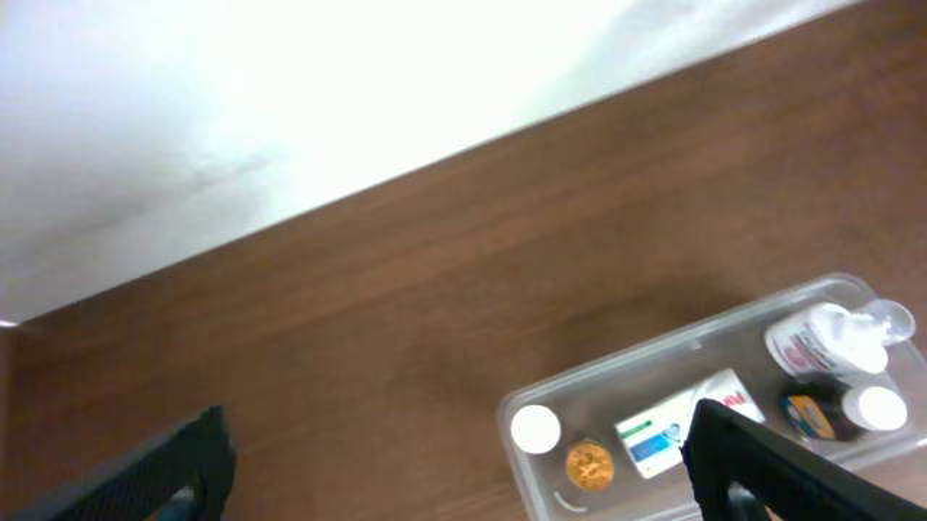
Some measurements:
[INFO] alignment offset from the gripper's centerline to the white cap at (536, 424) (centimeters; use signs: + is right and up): [5.6, -20.1]
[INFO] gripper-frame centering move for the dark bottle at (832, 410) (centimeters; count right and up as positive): [29.2, -19.7]
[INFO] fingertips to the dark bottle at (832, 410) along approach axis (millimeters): 210
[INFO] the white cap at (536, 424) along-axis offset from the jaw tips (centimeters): 20.0
